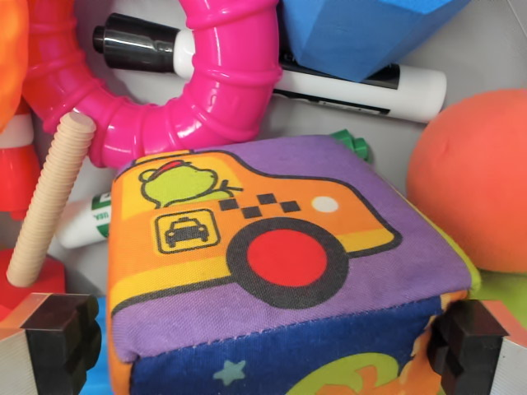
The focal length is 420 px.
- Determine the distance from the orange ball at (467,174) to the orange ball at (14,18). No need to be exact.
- 132 mm.
